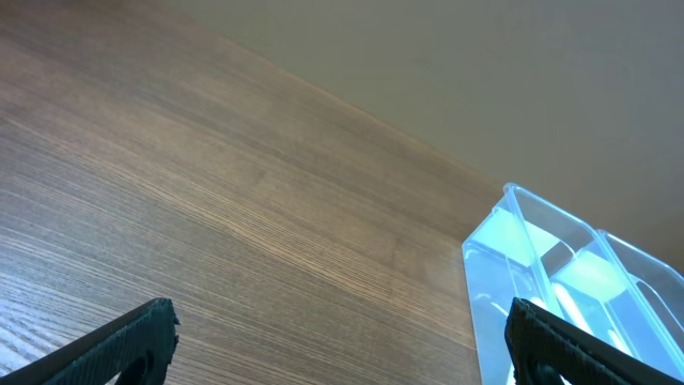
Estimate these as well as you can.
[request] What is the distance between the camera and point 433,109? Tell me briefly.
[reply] 58.6 centimeters from the camera.
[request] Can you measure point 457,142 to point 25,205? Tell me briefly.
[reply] 57.5 centimeters or so.
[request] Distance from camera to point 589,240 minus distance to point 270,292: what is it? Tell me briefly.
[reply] by 13.0 centimeters
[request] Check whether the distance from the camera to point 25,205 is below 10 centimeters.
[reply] No.
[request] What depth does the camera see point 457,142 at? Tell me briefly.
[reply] Looks like 61.3 centimeters.
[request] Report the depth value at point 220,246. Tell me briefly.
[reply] It's about 28.5 centimeters away.
